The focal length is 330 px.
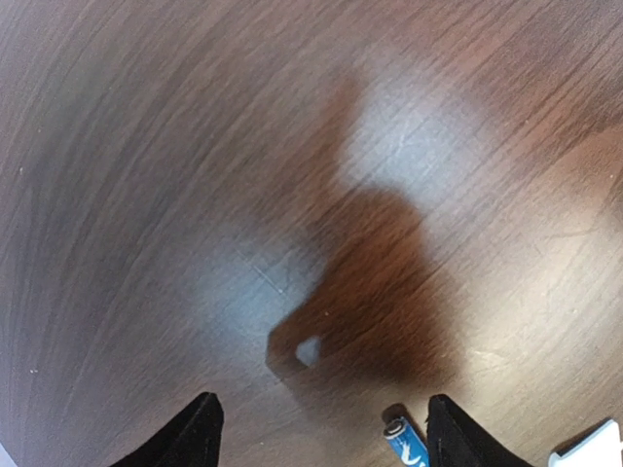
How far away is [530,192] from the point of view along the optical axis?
0.090 meters

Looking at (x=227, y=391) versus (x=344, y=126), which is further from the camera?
(x=227, y=391)

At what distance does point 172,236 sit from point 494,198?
11.5 centimetres

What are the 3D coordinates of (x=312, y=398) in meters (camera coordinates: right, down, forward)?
(-0.003, 0.058, 0.114)

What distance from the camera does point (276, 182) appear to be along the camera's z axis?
4.20 inches

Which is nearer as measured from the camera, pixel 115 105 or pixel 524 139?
pixel 524 139

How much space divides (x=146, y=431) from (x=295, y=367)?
10.4cm

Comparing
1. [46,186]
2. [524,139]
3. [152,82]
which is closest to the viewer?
[524,139]

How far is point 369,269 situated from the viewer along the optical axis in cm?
10.4

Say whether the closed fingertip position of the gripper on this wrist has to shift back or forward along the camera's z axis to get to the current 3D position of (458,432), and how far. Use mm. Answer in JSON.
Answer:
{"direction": "back", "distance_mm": 25}

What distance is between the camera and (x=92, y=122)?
4.79 inches

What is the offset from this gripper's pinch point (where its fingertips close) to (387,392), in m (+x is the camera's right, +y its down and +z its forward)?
(0.023, 0.001, 0.015)

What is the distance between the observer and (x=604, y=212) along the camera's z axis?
0.274 ft

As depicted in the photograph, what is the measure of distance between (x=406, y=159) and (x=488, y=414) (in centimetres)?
9.8

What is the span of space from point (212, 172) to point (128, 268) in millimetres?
59

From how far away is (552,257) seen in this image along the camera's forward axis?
0.090m

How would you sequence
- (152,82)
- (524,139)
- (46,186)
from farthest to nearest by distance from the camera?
(46,186) > (152,82) > (524,139)

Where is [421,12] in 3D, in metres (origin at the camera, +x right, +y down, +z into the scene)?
(0.035, -0.079, 0.089)

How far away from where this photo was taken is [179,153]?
4.45 inches

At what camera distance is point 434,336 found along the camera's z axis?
0.102 metres

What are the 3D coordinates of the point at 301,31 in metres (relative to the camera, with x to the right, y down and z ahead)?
(-0.007, -0.074, 0.098)

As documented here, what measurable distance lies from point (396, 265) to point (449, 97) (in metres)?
0.056

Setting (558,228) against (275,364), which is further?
(275,364)

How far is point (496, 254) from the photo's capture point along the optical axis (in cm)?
9.5

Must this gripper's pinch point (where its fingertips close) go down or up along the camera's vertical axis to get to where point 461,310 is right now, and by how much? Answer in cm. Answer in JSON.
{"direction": "up", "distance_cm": 3.1}

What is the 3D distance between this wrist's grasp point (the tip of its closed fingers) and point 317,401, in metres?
0.022

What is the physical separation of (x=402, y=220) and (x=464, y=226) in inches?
0.79
